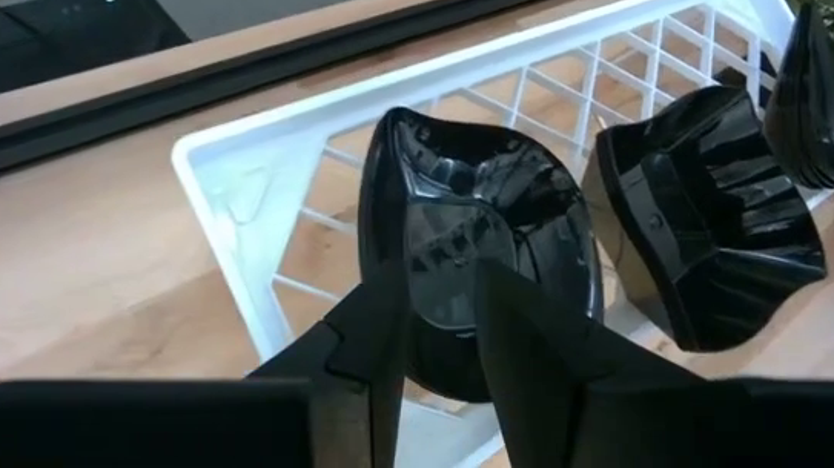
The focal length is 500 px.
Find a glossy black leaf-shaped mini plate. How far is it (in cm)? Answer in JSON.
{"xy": [707, 232], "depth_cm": 21.6}
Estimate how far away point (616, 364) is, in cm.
6.1
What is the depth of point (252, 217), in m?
0.170
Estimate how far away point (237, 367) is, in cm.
28.6
